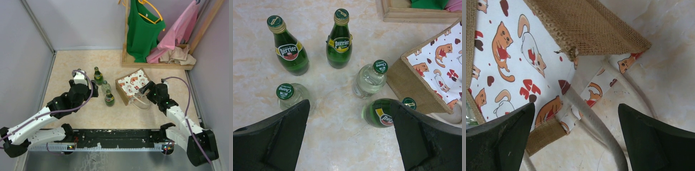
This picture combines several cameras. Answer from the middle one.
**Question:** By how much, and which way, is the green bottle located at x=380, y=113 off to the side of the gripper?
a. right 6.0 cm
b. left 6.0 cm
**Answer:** a.

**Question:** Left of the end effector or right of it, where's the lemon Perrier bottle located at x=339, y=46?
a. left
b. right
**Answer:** a.

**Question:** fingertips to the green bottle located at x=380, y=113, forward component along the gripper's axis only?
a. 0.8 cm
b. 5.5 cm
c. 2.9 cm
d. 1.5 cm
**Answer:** b.

